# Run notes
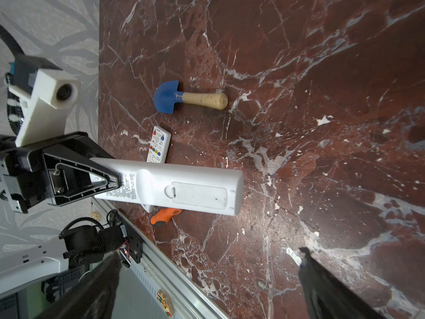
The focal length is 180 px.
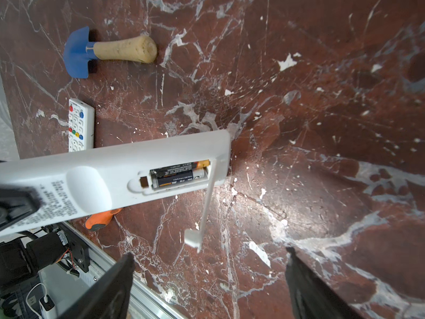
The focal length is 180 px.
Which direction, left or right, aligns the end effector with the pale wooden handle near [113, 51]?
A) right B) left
B) left
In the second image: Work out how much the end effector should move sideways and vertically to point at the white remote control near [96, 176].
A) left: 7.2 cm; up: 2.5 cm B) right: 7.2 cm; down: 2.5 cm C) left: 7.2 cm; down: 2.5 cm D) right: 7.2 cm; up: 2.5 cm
A) left: 7.2 cm; up: 2.5 cm
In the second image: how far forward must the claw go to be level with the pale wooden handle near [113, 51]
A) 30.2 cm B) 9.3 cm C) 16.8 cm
C) 16.8 cm
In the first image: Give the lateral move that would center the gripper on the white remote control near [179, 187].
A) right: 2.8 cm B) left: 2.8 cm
B) left: 2.8 cm
